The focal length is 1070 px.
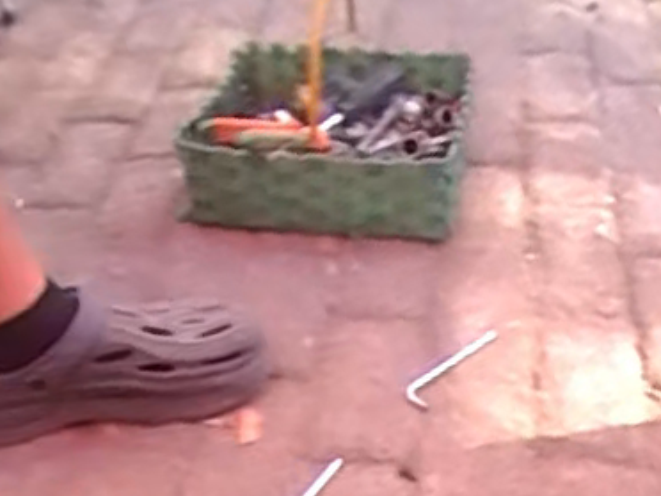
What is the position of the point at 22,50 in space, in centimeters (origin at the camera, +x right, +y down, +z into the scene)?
(-50.7, -32.4, 179.2)

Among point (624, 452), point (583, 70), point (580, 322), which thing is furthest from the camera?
point (583, 70)

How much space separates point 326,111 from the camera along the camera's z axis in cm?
131.4

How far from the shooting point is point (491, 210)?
4.151 ft

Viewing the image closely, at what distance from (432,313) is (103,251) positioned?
1.300 feet

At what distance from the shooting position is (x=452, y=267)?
3.824ft

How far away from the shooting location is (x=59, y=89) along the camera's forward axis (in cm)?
164.3

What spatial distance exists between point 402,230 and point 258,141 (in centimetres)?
18.6

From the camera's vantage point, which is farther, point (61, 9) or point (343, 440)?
point (61, 9)

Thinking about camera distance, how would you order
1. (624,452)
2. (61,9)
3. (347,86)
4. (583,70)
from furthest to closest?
(61,9) > (583,70) > (347,86) > (624,452)

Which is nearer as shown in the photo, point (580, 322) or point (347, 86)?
point (580, 322)

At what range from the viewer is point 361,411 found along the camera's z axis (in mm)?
976

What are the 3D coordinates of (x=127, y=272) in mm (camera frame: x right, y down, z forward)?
(-226, 28, 1193)

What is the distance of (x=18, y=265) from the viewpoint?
0.839 meters

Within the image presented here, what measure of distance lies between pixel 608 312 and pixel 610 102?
48.5 centimetres

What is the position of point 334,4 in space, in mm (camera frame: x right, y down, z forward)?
(7, -356, 1580)

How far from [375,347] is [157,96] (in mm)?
664

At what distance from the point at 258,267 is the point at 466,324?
0.260m

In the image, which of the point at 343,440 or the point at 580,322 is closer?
the point at 343,440

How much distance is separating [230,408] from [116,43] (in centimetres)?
97.4

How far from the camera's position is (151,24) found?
70.50 inches

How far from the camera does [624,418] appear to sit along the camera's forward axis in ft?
3.150

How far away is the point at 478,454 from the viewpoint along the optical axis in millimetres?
927
